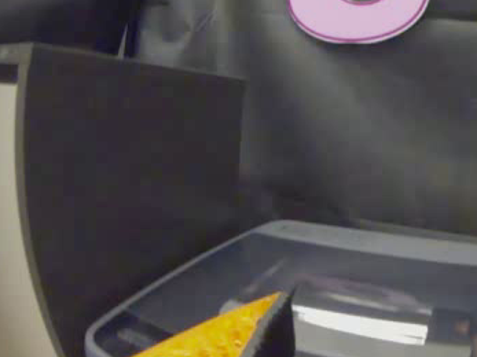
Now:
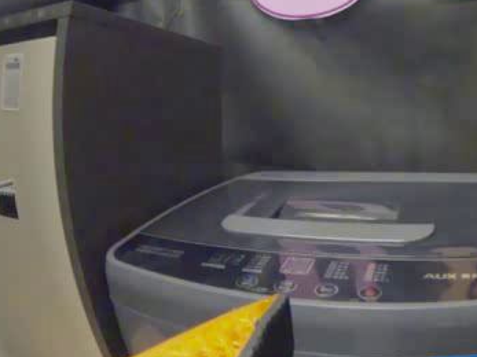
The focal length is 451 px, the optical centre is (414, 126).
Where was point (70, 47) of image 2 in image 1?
[31, 98]
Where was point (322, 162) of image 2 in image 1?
[353, 207]
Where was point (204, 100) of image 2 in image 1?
[217, 141]
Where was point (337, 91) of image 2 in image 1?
[377, 129]
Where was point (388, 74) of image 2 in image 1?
[437, 116]
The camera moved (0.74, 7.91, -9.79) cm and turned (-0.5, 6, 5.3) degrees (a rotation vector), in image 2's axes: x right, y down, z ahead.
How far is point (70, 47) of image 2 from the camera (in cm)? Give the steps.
In image 1: (31, 98)
Lens distortion: too large to triangulate
Estimated depth ≈ 29.3 cm
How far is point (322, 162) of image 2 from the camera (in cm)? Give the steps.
In image 1: (353, 207)
Lens distortion: too large to triangulate
Estimated depth ≈ 78.4 cm
